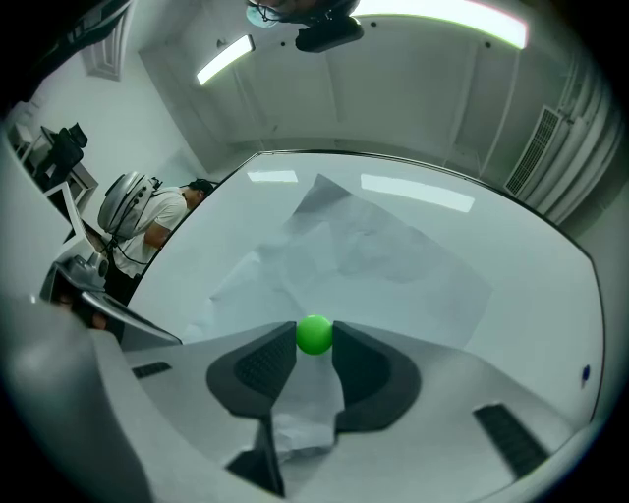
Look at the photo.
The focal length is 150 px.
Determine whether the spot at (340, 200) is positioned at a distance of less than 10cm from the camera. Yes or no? no
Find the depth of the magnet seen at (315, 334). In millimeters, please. 101
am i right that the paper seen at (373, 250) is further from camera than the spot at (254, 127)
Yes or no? no
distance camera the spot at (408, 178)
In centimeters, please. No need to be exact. 23
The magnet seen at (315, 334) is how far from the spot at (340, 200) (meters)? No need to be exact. 0.19
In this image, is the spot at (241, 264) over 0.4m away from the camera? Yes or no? no
